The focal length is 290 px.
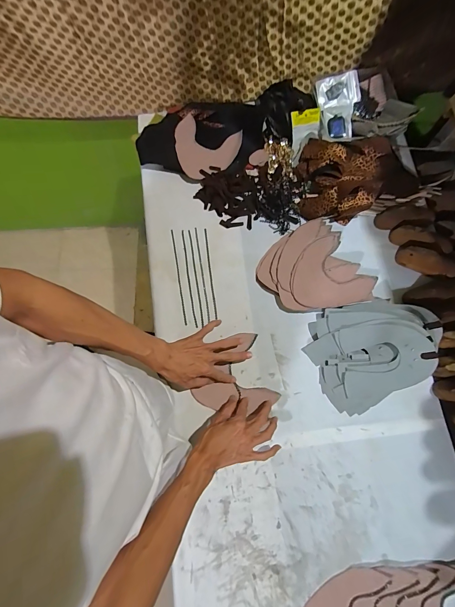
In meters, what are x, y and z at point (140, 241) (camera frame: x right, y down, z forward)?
(-0.450, -0.321, 1.512)

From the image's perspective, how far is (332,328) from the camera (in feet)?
2.003

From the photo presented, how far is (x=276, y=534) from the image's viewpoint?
556 millimetres

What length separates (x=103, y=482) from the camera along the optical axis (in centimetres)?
27.8

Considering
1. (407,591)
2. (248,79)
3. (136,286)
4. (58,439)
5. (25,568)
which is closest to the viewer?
(25,568)

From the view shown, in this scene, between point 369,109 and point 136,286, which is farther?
point 136,286

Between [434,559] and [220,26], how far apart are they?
121.6 cm

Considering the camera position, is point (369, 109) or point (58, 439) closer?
point (58, 439)

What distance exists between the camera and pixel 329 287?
646 mm

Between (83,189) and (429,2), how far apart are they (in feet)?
4.207

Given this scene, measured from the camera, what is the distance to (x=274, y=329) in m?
0.647

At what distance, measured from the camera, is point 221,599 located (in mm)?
531

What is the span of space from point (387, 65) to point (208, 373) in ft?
3.089

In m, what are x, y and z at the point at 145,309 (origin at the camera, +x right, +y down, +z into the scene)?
(-0.418, 0.030, 1.487)

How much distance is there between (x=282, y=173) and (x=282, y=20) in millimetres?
350

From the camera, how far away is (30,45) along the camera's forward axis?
71.7 cm

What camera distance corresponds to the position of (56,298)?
0.363m

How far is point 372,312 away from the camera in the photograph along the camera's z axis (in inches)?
23.93

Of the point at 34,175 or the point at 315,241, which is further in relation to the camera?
the point at 34,175

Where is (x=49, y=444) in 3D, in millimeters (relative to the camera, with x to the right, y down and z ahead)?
(-145, 115, 238)

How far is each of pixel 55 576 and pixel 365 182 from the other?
75.1cm

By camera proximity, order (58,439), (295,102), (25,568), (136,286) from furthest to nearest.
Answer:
(136,286), (295,102), (58,439), (25,568)

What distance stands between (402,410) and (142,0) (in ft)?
3.444
